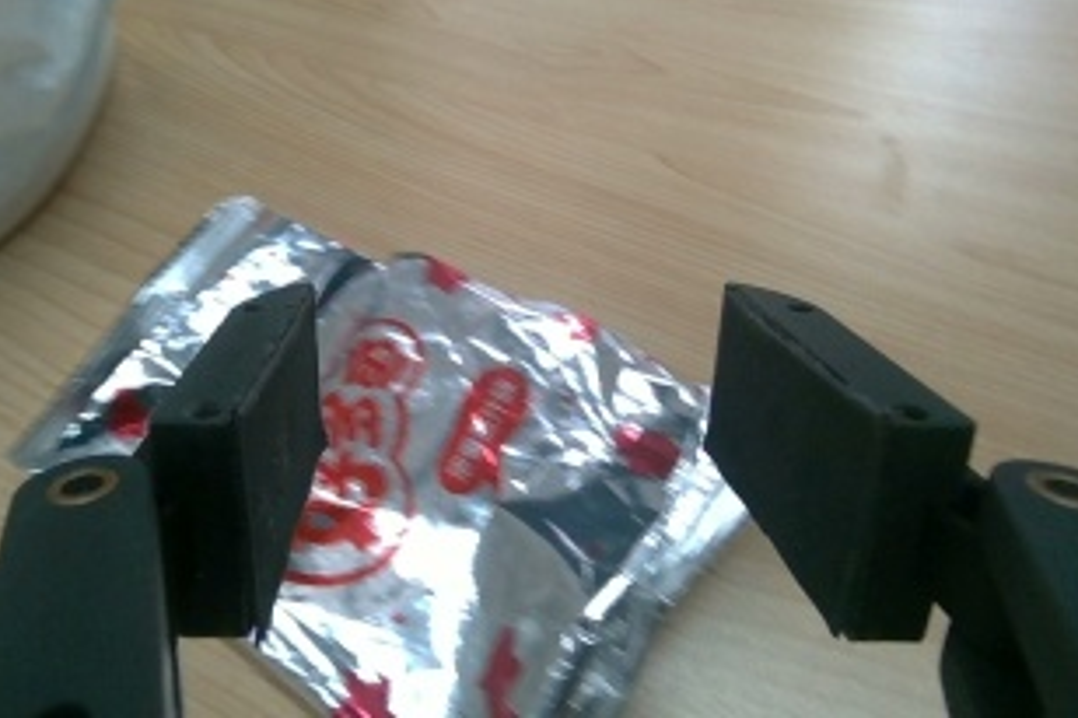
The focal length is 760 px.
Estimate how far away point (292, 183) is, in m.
0.26
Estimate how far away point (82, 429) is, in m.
0.19
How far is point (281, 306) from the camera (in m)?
0.10
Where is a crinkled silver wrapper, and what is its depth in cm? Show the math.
Position in the image: (519, 516)
Endpoints: (268, 655), (502, 294)
Apparent size = sqrt((502 - 268)^2 + (655 - 294)^2) = 430 px
True size ≈ 9.7 cm
Distance from the camera = focal length * true size / apparent size = 760 * 9.7 / 430 = 17.1 cm
